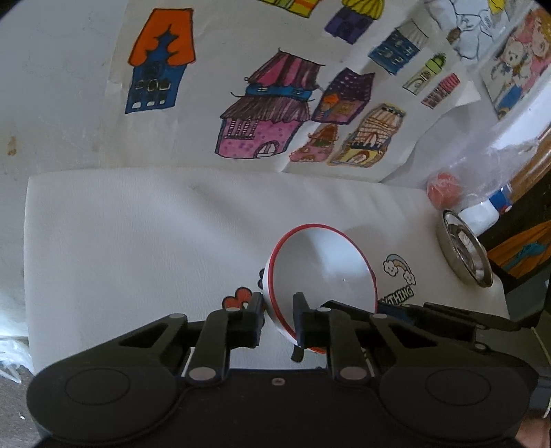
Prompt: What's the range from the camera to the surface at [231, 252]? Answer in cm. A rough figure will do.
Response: approximately 19 cm

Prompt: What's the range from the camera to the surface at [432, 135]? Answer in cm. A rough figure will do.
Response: approximately 32 cm

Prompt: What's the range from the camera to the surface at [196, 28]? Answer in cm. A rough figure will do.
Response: approximately 11 cm

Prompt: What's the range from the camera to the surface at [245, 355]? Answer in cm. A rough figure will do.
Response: approximately 15 cm

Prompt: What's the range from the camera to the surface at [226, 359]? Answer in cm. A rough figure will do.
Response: approximately 7 cm

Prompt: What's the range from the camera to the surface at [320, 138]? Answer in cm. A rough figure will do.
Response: approximately 25 cm

